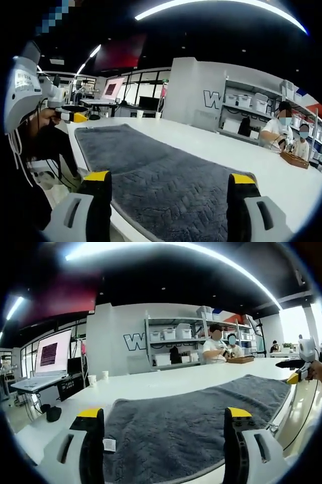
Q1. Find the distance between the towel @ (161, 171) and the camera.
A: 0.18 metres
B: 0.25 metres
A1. B

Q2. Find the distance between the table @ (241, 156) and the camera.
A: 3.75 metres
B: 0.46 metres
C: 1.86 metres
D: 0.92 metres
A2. B

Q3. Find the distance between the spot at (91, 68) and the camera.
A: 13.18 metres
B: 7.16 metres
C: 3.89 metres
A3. C

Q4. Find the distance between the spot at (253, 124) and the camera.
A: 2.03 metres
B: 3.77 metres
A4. A

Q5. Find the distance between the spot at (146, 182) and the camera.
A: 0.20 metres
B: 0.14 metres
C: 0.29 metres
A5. A

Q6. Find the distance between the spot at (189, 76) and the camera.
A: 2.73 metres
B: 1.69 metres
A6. A

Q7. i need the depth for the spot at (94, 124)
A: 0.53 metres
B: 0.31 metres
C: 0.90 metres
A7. A

